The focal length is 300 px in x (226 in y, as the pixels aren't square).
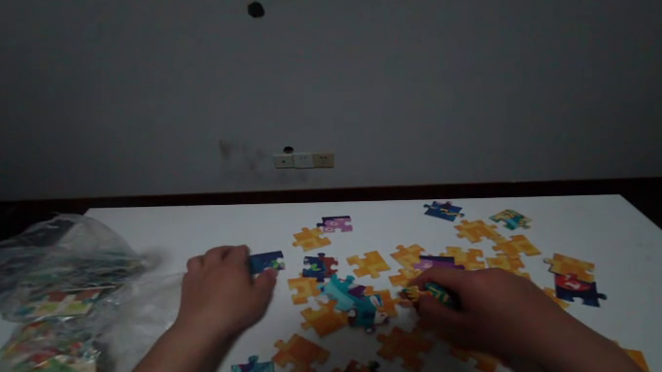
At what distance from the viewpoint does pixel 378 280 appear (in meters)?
0.356

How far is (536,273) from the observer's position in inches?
14.10

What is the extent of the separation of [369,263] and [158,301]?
269 millimetres

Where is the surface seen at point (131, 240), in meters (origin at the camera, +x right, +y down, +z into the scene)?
(-0.311, 0.111, 0.450)

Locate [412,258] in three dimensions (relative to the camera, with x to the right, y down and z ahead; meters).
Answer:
(0.111, 0.128, 0.387)

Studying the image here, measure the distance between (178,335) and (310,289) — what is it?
0.157 metres

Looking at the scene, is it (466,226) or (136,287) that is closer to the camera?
(136,287)

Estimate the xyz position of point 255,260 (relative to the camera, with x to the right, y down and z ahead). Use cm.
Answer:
(-10.6, 13.5, 40.0)

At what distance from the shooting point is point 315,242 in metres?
0.422

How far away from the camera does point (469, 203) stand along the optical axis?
48.9 cm

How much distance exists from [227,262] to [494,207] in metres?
0.412

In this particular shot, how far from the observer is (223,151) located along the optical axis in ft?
4.322

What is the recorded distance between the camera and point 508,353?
0.222 m

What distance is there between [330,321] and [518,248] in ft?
0.947

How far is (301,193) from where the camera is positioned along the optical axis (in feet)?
4.830

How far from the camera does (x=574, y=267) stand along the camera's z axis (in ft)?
1.197

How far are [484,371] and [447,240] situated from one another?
0.714 ft

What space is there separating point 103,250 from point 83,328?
112 mm

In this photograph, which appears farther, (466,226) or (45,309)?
(466,226)

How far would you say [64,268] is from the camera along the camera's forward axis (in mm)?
302
